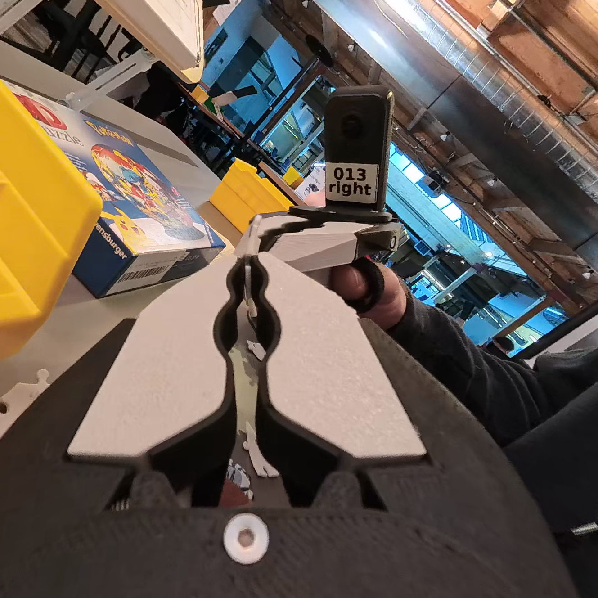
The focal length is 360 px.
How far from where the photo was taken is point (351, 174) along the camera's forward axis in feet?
0.891

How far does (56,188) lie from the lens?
0.130 metres

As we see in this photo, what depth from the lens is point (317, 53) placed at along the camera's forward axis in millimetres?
3827

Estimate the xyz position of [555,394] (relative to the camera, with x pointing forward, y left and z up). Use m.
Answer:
(0.411, -0.252, -0.094)

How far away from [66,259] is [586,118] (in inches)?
194.11

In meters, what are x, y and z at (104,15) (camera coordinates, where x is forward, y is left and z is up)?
(3.006, 1.802, 2.617)

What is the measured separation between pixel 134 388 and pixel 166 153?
2.658 feet

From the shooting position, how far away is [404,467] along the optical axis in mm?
66

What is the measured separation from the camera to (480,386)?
373 millimetres

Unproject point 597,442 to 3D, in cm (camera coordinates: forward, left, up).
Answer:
(30.9, -21.7, -10.5)

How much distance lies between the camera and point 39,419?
63mm

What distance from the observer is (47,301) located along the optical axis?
13.4 cm

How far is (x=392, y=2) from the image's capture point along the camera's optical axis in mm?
3616

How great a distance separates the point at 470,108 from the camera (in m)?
4.102
